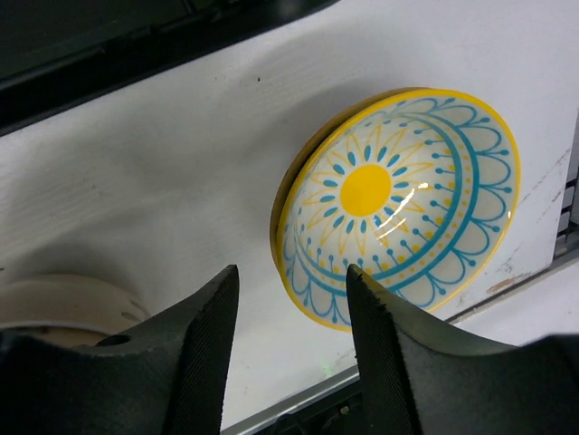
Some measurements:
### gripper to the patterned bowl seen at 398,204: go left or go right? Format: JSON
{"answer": "right"}

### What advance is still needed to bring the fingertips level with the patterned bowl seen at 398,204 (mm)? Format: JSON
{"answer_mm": 59}

